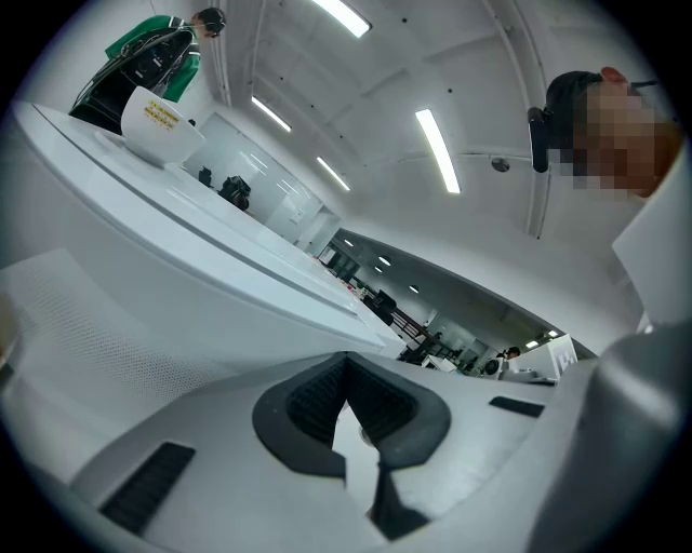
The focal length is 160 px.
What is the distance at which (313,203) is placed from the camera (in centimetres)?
501.1

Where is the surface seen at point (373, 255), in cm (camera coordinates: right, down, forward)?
(94.2, -56.5, 521.3)

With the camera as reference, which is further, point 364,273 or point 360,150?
point 364,273

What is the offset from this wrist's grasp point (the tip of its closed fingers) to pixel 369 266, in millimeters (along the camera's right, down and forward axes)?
(815, -272, 5264)

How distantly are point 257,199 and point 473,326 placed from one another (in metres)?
7.010

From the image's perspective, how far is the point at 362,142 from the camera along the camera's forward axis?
10.929ft

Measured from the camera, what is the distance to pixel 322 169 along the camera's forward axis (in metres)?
4.692

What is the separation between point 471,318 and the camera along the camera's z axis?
3707mm

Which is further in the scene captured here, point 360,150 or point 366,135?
point 360,150

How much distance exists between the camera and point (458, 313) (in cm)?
388.7

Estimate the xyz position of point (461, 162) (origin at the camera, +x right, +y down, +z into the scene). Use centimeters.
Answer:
(196.2, -186.1, 208.3)

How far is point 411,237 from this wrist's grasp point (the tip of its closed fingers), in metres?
3.837

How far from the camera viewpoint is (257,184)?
13.050 ft

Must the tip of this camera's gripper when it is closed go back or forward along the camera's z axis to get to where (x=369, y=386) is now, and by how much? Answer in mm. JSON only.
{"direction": "back", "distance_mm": 28}

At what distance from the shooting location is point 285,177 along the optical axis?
14.138 feet

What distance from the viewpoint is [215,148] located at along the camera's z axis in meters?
2.983

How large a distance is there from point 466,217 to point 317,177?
14.140ft

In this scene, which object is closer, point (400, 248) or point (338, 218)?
point (400, 248)

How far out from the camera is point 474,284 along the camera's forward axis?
2.395 meters

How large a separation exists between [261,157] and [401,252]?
4624 millimetres

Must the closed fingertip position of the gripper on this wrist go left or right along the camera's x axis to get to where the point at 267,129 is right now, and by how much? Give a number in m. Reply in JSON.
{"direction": "left", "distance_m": 2.186}

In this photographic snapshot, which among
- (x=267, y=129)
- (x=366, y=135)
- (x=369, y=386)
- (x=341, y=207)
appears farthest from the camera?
(x=341, y=207)

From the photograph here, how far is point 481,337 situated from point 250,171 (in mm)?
7857

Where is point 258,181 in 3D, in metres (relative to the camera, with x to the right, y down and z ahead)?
(-2.432, -2.591, 3.979)

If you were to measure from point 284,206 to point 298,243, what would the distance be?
1.254 m

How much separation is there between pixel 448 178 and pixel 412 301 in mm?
3485

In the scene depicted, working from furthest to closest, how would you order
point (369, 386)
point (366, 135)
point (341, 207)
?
1. point (341, 207)
2. point (366, 135)
3. point (369, 386)
